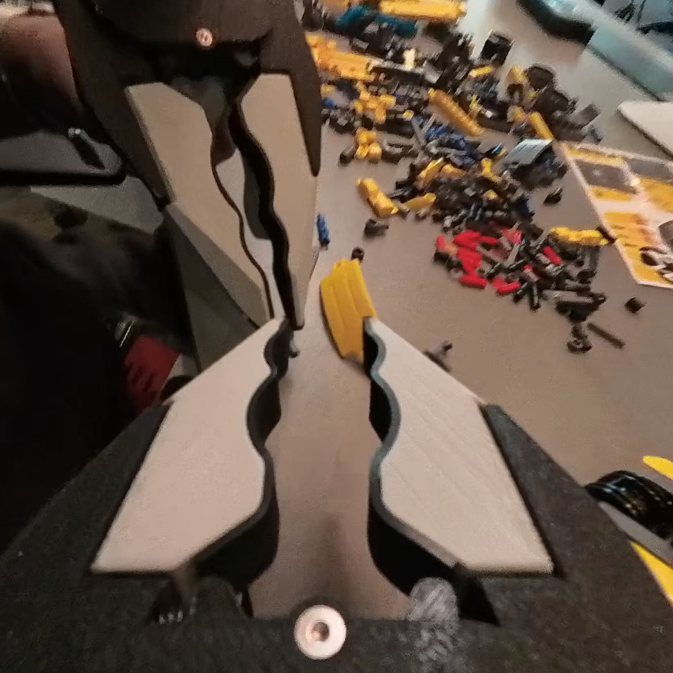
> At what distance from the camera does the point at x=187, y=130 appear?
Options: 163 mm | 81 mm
163 mm
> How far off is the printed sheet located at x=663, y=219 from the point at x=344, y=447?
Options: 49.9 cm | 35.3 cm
35.3 cm
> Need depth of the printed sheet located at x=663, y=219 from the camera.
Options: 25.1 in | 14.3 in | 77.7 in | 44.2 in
14.3 in
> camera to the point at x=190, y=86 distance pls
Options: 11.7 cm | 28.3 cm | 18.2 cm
18.2 cm
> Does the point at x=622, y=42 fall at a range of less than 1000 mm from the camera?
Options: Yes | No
Yes
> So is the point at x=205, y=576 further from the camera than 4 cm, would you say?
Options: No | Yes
Yes
